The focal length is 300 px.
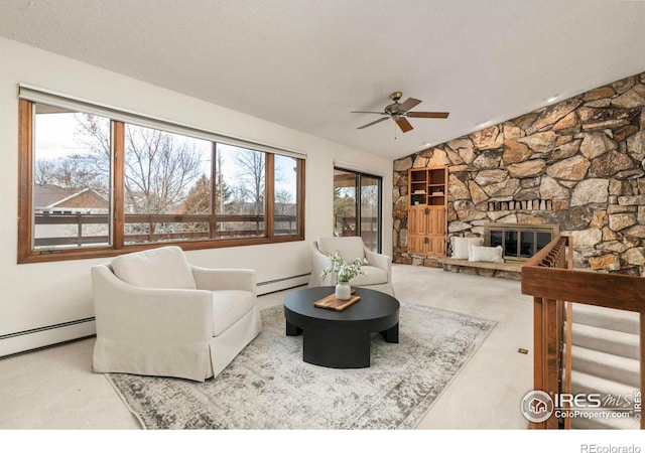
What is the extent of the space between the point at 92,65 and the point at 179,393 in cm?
282

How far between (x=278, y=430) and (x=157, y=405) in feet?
2.48

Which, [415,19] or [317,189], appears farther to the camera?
[317,189]

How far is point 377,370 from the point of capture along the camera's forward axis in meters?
2.10

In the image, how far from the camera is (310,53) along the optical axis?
2834 millimetres

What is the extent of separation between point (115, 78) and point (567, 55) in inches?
201

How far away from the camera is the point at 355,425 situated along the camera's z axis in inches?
60.7

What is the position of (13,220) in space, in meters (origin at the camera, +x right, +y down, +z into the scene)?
(-2.40, -0.04, 2.29)

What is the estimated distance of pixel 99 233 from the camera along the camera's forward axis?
110 inches

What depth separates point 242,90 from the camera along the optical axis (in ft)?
10.8

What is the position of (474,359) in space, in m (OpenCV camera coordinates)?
(1.19, 1.04, 2.31)

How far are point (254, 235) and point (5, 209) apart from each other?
95.1 inches

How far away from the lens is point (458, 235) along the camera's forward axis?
628 centimetres

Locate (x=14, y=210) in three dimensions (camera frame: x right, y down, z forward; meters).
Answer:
(-2.39, -0.12, 2.30)

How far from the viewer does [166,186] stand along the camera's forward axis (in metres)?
3.28

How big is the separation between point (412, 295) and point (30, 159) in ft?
14.1

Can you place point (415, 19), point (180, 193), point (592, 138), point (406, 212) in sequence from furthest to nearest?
point (406, 212) → point (592, 138) → point (180, 193) → point (415, 19)

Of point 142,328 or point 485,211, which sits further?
point 485,211

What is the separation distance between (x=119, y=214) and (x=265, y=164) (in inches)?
77.3

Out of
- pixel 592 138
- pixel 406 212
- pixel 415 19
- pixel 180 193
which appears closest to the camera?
pixel 415 19

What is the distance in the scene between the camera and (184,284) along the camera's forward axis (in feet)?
8.35

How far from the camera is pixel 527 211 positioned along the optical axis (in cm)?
551
